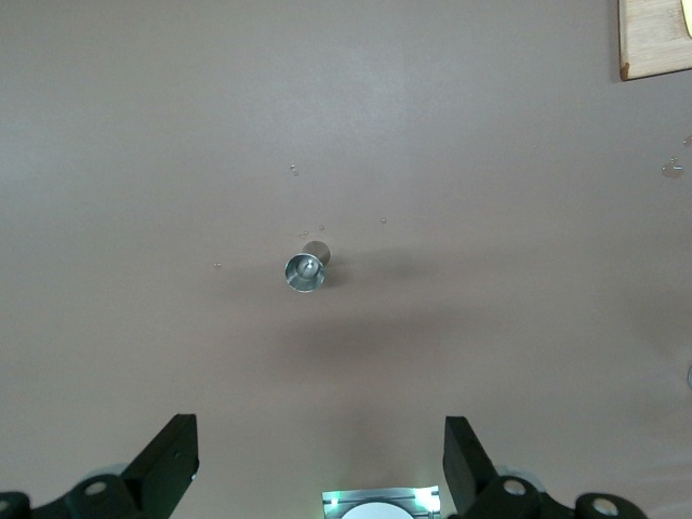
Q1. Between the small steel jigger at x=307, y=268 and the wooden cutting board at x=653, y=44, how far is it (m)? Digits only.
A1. 0.515

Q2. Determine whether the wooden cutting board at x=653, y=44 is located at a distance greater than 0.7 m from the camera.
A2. no

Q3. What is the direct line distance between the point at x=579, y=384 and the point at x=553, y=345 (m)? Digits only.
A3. 0.079

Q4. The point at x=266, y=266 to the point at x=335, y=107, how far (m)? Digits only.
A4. 0.246

